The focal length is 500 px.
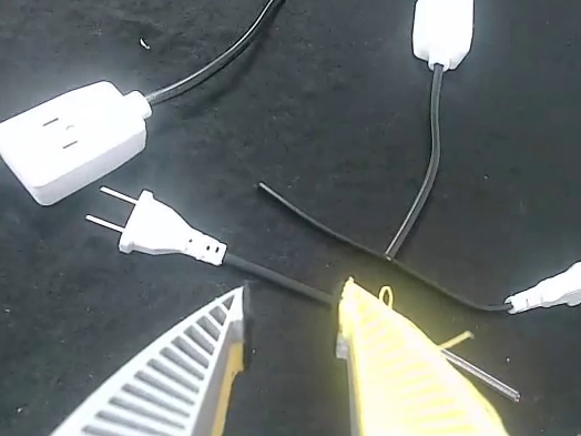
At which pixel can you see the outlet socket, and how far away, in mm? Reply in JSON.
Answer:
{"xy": [67, 140], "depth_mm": 196}

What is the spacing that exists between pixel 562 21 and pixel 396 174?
0.676 ft

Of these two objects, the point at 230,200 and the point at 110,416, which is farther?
the point at 230,200

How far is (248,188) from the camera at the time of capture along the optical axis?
0.226 m

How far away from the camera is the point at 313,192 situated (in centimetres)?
23.4

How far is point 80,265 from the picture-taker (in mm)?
193

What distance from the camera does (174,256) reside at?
0.203 metres

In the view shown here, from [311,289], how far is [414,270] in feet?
0.170

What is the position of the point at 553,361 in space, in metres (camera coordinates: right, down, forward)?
(0.119, 0.064, 0.225)

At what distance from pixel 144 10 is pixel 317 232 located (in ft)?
0.471

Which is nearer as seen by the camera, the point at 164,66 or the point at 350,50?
the point at 164,66

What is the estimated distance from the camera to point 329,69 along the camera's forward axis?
272 mm

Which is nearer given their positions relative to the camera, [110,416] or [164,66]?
[110,416]

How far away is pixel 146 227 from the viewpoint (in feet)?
0.642

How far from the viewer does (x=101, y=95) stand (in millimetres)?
209

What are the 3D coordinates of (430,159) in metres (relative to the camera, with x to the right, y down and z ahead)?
(0.072, -0.030, 0.260)

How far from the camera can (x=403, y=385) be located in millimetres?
92

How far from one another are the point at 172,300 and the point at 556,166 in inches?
8.76
